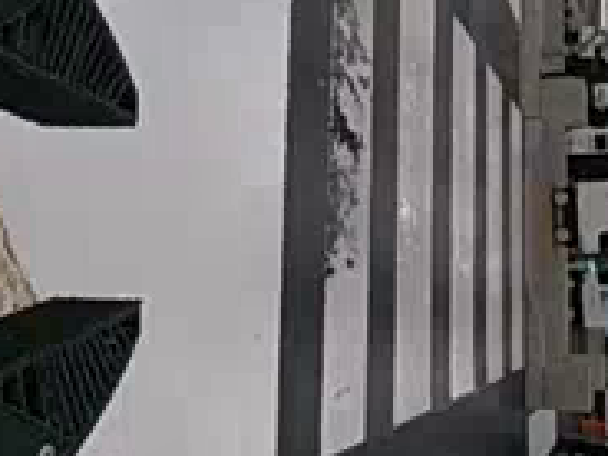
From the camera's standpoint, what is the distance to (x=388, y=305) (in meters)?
3.061

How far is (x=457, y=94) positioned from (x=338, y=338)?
2133mm

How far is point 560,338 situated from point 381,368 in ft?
16.093

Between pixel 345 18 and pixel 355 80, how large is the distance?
24.0 cm

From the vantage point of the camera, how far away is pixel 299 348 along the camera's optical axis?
2.310 meters

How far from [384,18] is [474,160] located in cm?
172.7

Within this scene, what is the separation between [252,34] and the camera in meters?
0.590

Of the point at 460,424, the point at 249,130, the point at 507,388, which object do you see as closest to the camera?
the point at 249,130

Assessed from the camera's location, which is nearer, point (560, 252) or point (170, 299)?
point (170, 299)

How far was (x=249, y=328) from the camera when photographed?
577 mm

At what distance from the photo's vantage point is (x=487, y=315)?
4.826 m

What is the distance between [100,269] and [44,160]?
0.072 meters

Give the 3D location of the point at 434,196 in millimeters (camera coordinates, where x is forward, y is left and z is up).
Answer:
(3714, -689, 165)

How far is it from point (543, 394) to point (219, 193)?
624.3cm

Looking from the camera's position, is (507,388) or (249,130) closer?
(249,130)

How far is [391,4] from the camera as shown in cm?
315.0

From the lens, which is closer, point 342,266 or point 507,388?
point 342,266

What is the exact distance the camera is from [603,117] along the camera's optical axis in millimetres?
8519

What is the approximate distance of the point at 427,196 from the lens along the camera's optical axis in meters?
3.632

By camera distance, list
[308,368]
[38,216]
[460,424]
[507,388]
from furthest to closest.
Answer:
[507,388] > [460,424] > [308,368] > [38,216]

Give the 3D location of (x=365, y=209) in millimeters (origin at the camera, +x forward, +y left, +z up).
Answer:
(2840, -248, 73)

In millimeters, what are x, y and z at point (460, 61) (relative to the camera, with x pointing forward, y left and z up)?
(4311, -968, 1026)

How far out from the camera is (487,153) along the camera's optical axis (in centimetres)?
492.5
